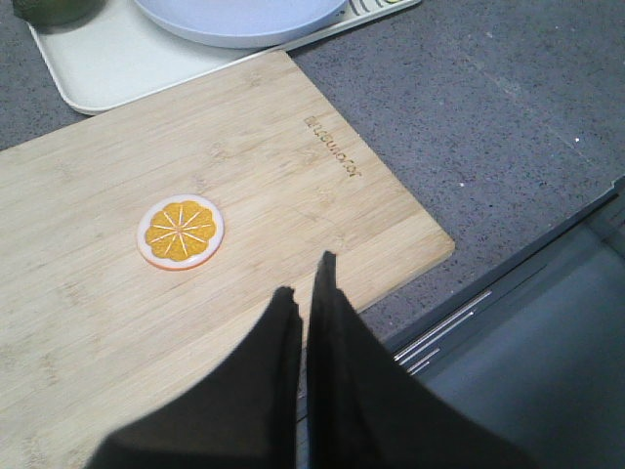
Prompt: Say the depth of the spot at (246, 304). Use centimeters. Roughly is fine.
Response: Around 30 centimeters

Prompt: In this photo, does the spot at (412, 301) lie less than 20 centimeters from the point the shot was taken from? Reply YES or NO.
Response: NO

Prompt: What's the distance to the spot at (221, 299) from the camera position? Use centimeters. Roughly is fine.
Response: Around 30 centimeters

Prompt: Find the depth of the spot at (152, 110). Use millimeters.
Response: Around 386 millimeters

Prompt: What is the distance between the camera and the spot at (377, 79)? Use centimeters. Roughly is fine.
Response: Around 44 centimeters

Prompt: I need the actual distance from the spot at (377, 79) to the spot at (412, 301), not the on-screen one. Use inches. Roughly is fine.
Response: Around 8 inches

